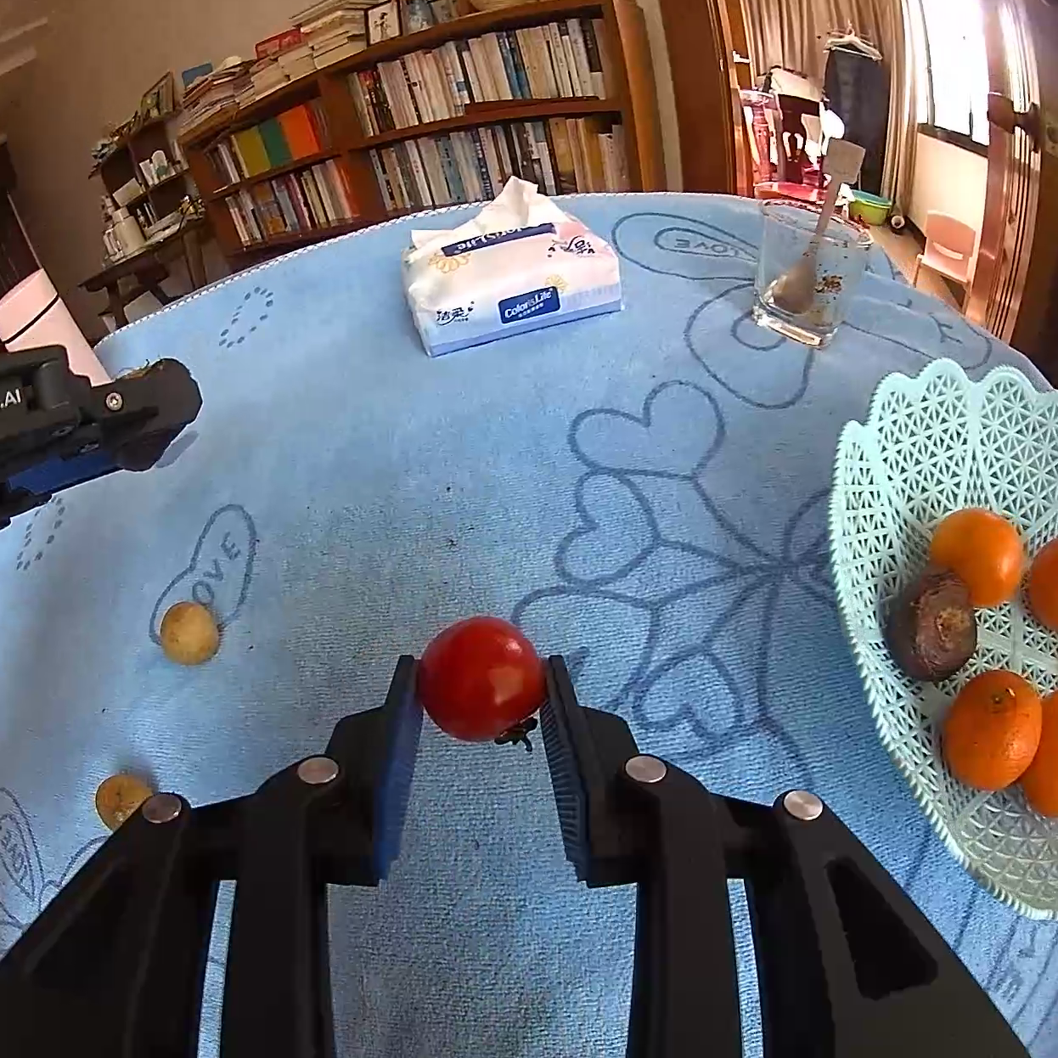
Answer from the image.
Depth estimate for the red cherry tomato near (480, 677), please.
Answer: 4.2 inches
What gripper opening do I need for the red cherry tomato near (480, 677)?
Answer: 1.1 inches
